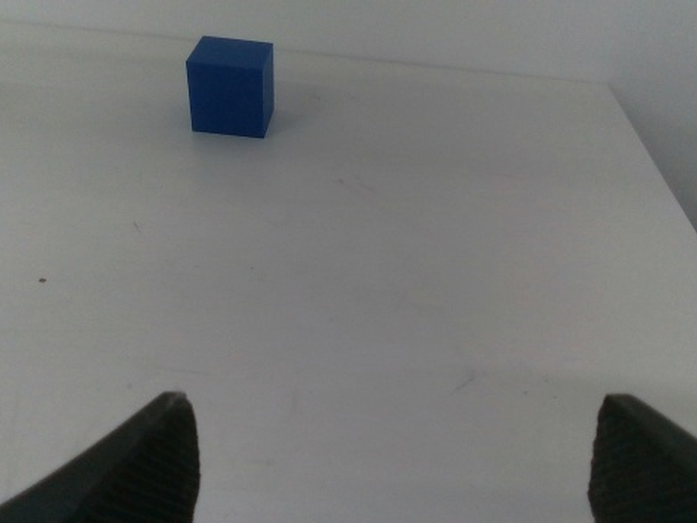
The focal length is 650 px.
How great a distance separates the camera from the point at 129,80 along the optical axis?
1.753 ft

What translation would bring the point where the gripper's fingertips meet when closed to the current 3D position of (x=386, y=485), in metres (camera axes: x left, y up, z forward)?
(-0.007, -0.057, 0.142)

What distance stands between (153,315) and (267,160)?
0.547 feet

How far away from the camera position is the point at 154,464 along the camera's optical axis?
96mm

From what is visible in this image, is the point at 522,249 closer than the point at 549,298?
No

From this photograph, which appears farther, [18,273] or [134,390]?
[18,273]

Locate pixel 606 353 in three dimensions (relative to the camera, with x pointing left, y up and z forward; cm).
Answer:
(-13.1, -4.7, 33.2)

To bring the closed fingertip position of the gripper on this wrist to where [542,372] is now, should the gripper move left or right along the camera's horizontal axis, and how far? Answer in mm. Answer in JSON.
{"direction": "right", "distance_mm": 86}

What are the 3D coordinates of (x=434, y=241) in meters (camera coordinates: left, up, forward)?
(-0.052, 0.012, 0.396)

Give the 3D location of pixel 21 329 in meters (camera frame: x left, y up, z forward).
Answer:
(0.153, -0.032, 0.310)

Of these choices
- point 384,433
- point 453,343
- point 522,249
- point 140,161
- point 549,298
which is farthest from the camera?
point 140,161

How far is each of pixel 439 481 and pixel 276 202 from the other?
21.1 centimetres

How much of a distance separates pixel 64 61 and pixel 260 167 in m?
0.230

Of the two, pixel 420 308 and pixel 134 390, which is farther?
pixel 420 308

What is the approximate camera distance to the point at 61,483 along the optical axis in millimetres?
84

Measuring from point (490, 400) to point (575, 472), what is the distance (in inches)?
1.85

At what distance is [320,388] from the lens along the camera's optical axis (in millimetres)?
297

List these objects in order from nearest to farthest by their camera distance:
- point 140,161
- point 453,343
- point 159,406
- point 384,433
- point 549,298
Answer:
point 159,406 → point 384,433 → point 453,343 → point 549,298 → point 140,161

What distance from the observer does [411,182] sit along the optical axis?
0.448 m

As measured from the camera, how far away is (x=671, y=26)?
578mm

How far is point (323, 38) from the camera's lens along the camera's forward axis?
1.980 ft

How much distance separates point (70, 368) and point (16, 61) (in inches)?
14.06

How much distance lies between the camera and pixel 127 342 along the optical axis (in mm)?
310

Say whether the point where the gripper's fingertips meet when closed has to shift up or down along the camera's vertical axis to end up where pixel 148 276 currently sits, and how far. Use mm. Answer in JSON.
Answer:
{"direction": "up", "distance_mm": 25}

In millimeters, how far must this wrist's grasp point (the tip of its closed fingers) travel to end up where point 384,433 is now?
168

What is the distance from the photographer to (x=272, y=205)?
16.21 inches

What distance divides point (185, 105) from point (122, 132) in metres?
0.063
